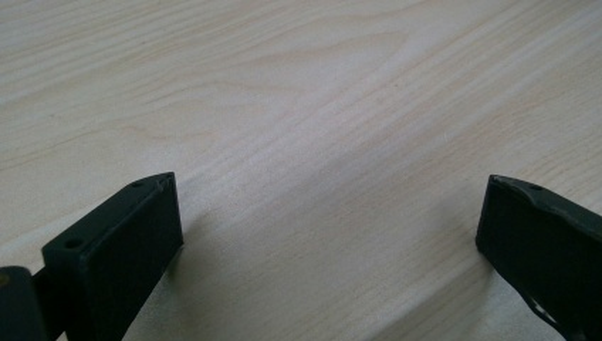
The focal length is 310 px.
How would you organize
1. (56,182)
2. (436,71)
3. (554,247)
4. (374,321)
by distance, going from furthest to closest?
(436,71)
(56,182)
(374,321)
(554,247)

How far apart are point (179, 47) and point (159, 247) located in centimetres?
9.7

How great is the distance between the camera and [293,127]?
4.56 inches

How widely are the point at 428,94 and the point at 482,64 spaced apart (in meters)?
0.030

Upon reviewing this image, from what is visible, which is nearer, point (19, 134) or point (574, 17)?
point (19, 134)

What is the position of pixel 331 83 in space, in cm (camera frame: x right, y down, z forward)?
(1.2, -3.6, 12.5)

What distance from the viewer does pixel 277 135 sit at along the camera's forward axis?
11.4cm

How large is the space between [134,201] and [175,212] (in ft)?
0.049

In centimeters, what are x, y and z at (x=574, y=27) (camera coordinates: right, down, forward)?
(12.3, -6.4, 13.8)

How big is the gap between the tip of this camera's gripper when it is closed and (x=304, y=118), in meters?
0.029

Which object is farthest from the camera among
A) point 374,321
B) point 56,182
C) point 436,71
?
point 436,71

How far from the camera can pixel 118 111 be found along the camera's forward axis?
0.120 m

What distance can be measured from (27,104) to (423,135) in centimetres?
15.6

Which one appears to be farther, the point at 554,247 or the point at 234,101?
the point at 234,101

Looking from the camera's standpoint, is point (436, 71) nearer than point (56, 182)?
No

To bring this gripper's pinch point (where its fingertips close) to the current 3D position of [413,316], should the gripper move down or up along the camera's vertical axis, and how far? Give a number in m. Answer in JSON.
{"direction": "down", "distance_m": 0.034}

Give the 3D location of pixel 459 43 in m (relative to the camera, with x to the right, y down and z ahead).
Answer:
(0.069, -0.056, 0.134)

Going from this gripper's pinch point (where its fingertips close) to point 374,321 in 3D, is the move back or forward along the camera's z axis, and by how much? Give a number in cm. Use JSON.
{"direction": "back", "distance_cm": 2.7}

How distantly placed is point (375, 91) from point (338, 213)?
54 mm

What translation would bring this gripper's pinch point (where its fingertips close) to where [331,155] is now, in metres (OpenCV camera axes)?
(0.001, -0.013, -0.003)

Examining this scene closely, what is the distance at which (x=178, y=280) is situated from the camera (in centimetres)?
9.2

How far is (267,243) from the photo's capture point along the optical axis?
0.097m

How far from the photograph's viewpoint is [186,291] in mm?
91

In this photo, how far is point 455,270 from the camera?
9.3 cm

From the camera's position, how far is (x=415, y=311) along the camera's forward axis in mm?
88

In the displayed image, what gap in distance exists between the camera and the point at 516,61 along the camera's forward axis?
0.424ft

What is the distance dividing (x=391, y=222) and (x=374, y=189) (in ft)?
0.040
